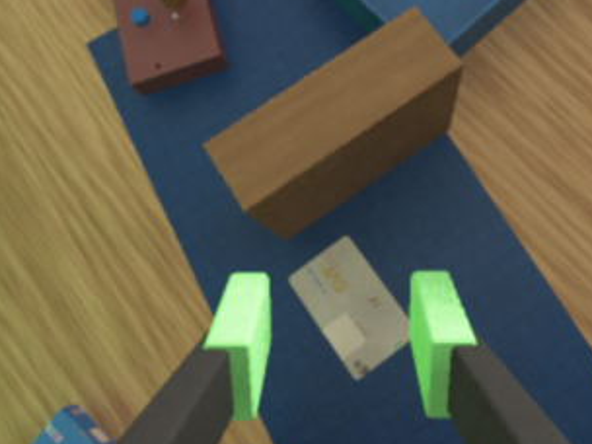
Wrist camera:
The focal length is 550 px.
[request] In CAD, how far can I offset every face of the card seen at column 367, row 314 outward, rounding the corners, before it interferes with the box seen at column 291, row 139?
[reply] 2 cm
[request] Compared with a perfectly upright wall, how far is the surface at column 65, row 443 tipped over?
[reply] 90 degrees
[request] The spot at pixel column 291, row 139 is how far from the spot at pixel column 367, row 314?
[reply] 15 cm
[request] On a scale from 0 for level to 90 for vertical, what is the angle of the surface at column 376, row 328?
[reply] 0 degrees
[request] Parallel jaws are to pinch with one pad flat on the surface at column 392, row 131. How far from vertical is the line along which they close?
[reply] 90 degrees
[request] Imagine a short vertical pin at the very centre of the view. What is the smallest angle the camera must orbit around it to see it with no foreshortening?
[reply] 75 degrees
